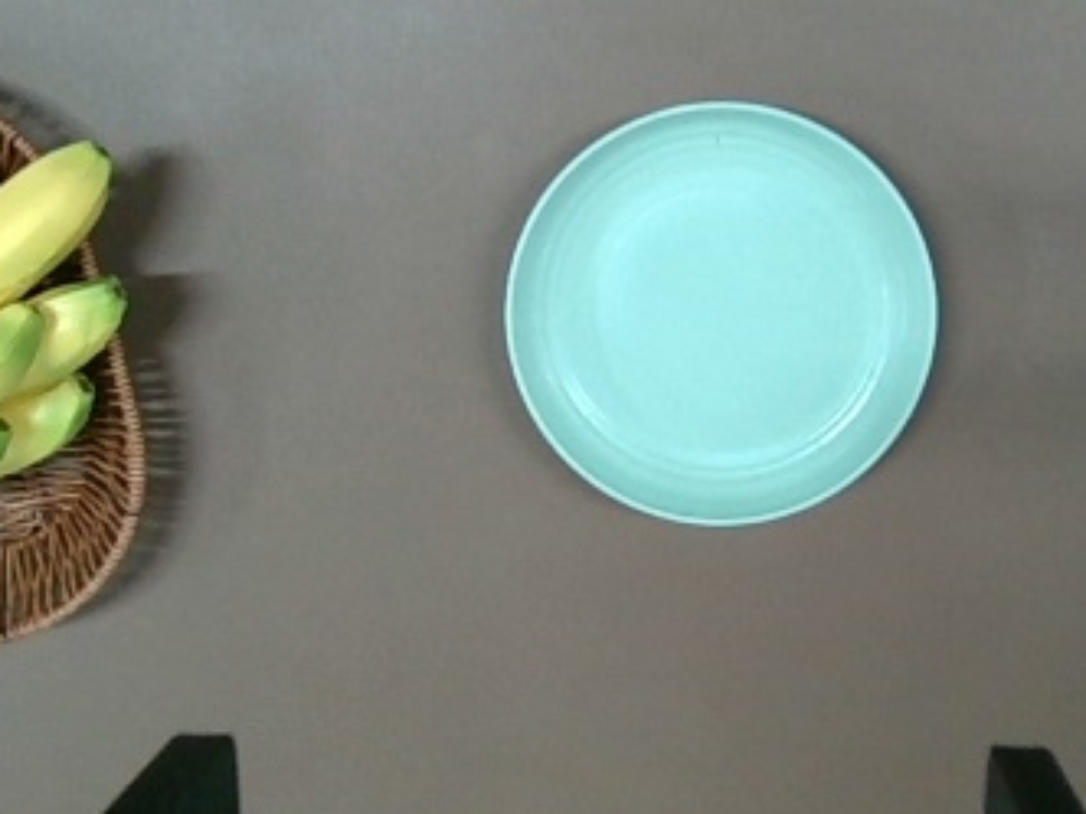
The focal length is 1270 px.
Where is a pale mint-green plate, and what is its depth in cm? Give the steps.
Pixel: (724, 292)
Endpoints: (626, 124), (815, 501)
Size in pixels = √((815 − 626)² + (501 − 124)²) = 422 px
Actual size ≈ 19.8 cm
Distance from the camera = focal length × actual size ÷ size in pixels = 1270 × 19.8 ÷ 422 = 59.6 cm
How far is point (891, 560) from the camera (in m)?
0.638
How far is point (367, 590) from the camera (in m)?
0.643
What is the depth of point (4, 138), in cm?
56.4
